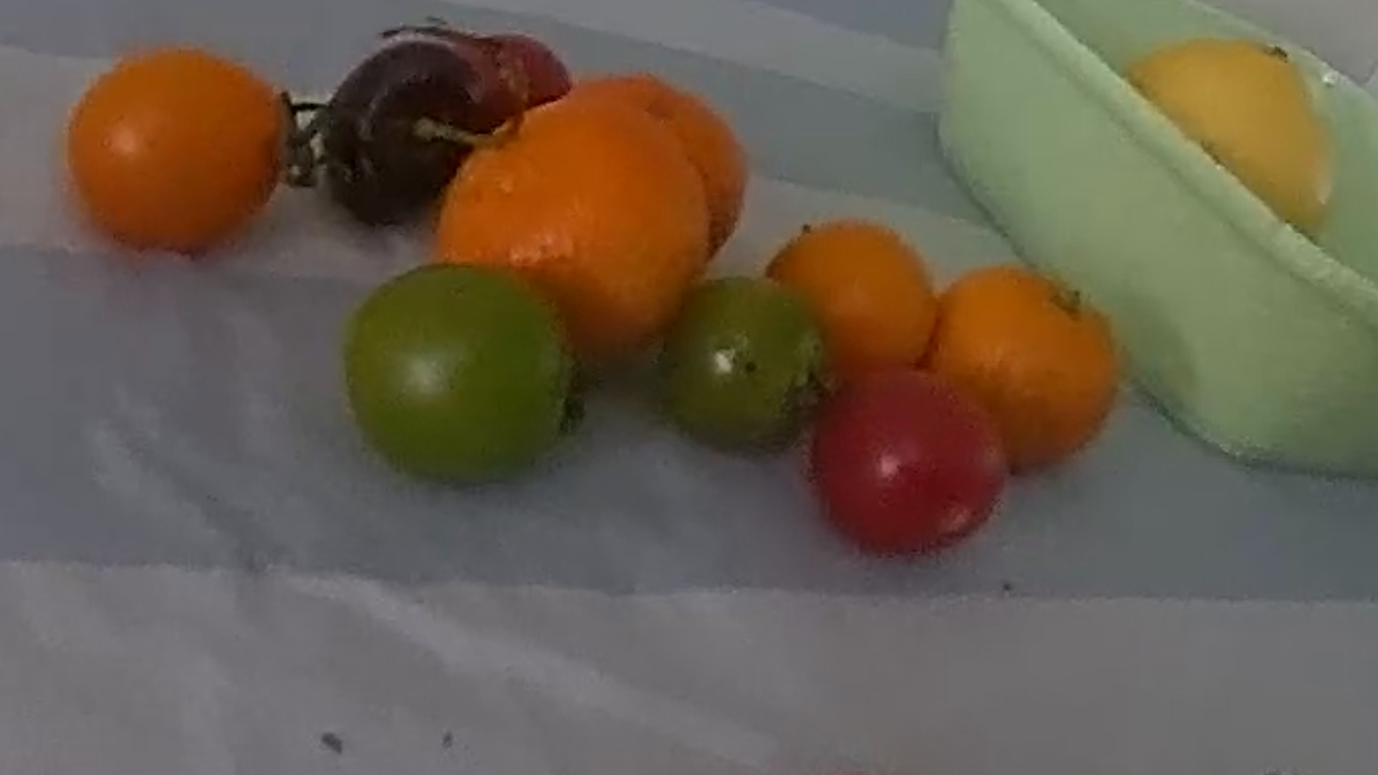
In pixel coordinates, is x of the green fruit at pixel [461, 380] minus x of the large yellow fruit at pixel [1241, 104] positive or negative?
Answer:
Negative.
Would swinging the camera left bring the green fruit at pixel [461, 380] closer to the middle of the image?
Answer:
Yes.
A caption banner slides in from one edge of the photo. From which edge, bottom or top, must it come to cover the large yellow fruit at pixel [1241, 104] before the green fruit at pixel [461, 380]?
Answer:
Top.
With y measured upward from the image's bottom edge, is the y of the large yellow fruit at pixel [1241, 104] greater than the y of the green fruit at pixel [461, 380]?
Answer:
Yes.
If the lens is focused on the large yellow fruit at pixel [1241, 104], should I tell the photographer to turn the focus farther or nearer to sharpen the green fruit at pixel [461, 380]?
Answer:
Nearer.
